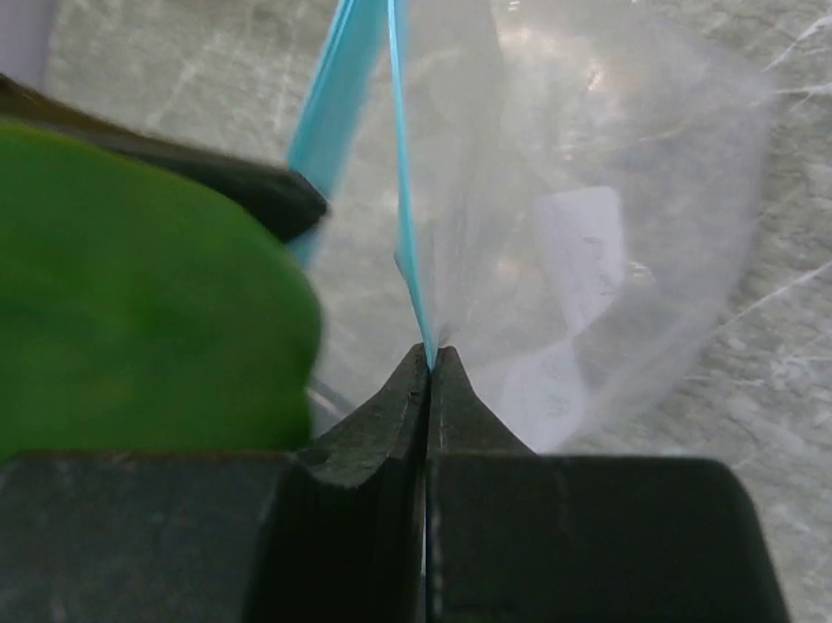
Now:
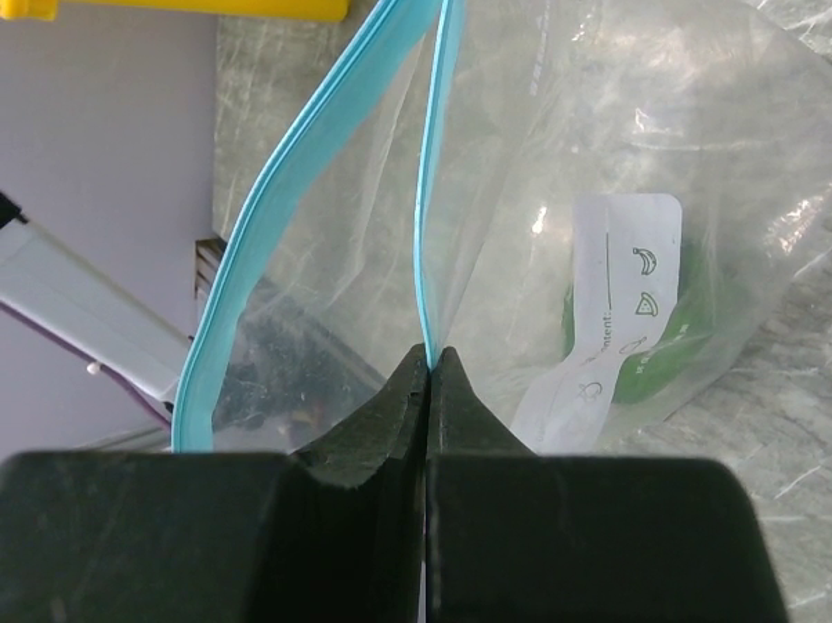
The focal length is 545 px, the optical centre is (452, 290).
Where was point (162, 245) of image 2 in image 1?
out of view
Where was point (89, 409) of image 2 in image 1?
out of view
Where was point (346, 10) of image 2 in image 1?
out of view
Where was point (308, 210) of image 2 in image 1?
hidden
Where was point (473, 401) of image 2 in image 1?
on the gripper
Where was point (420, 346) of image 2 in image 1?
on the gripper
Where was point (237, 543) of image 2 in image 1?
on the gripper
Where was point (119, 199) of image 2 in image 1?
out of view
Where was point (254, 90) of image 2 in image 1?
out of view
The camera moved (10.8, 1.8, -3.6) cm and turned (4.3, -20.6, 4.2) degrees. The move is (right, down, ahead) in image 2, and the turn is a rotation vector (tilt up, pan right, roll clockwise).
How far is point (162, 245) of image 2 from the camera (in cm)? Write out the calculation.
Same point in image 1: out of view, so can't triangulate
Depth by eye ≈ 73.8 cm
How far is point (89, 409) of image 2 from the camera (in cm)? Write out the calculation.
Same point in image 1: out of view, so can't triangulate
Depth by eye ≈ 76.2 cm
